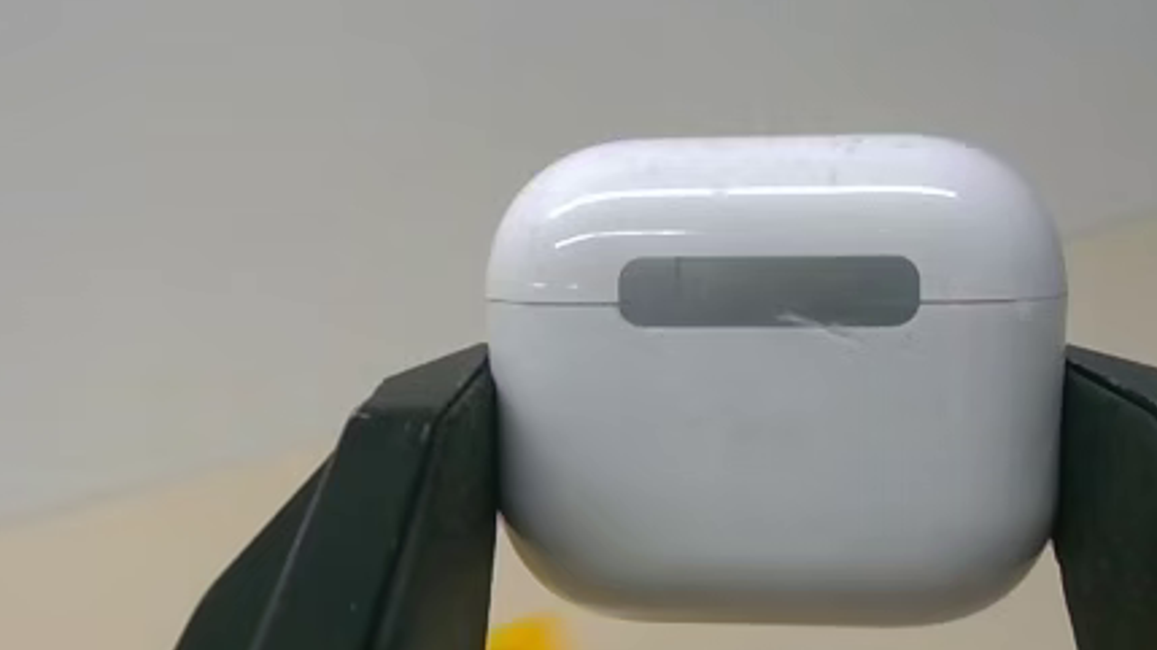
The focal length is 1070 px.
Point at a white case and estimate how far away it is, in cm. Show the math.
Pixel: (780, 349)
Endpoints: (497, 380), (1061, 380)
Span in pixels = 1061 - 497 = 564 px
True span ~ 4.7 cm
Distance = focal length * true span / span in pixels = 1070 * 4.7 / 564 = 8.9 cm
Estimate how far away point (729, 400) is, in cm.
8.8
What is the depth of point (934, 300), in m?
0.085
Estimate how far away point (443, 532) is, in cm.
7.4
